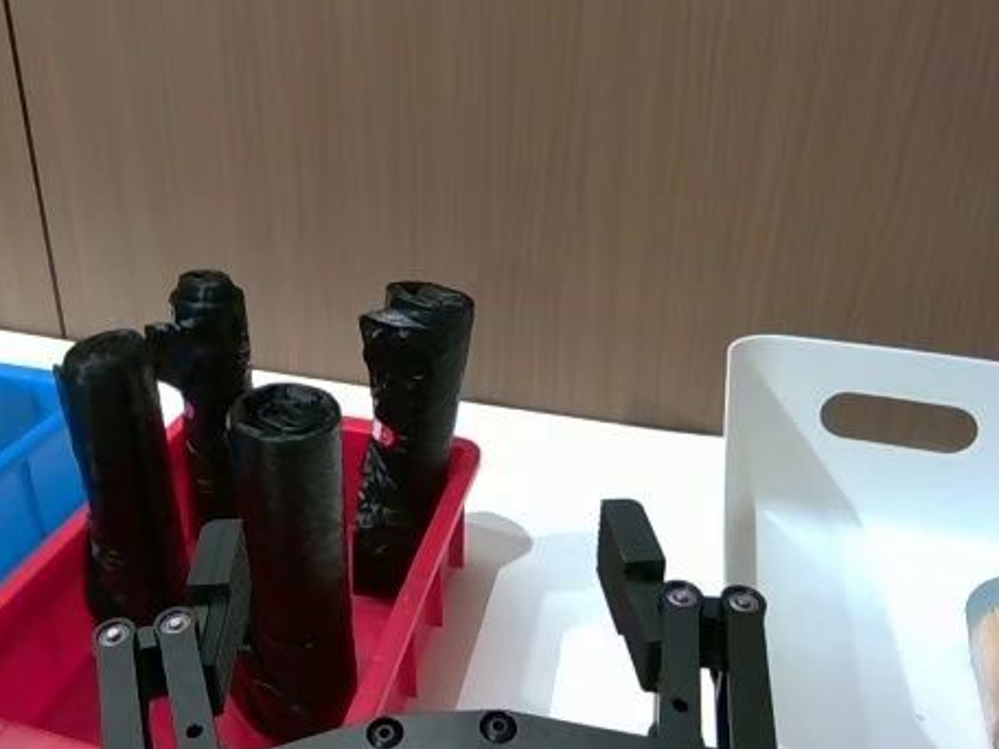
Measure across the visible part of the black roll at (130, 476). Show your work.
Actual size ≈ 3.7 cm
Edge pixels: (84, 483), (168, 471)
Apparent size = √((168 − 84)² + (483 − 471)²) = 85 px
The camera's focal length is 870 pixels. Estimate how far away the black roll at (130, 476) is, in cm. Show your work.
Depth = focal length × actual size / apparent size = 870 × 3.7 / 85 = 37.9 cm
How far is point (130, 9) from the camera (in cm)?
64.0
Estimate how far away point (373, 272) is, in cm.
65.3
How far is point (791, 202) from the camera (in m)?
0.541
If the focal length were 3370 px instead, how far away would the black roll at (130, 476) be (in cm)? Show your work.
Depth = focal length × actual size / apparent size = 3370 × 3.7 / 85 = 146.7 cm
